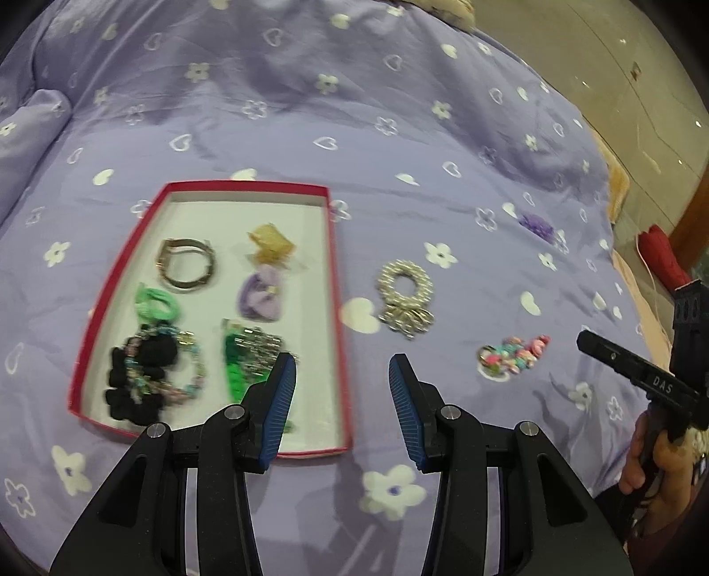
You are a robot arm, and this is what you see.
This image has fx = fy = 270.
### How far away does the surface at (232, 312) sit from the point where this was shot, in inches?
I'd say 8.8 in.

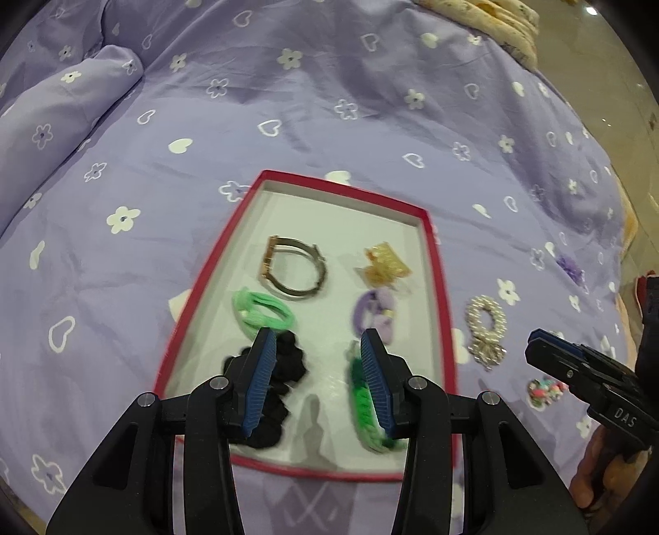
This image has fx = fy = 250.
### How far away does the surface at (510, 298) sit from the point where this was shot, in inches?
I'd say 10.6 in.

